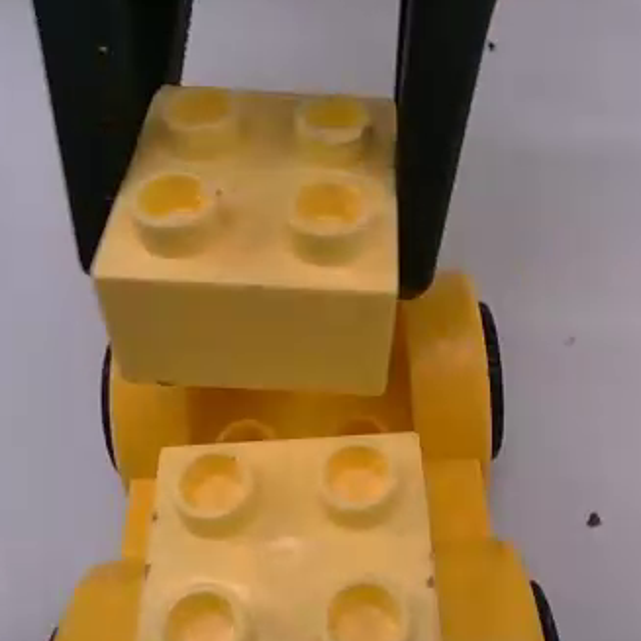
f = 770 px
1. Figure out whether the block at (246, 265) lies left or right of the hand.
left
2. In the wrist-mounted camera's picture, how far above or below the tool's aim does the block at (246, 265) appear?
4.1 centimeters up
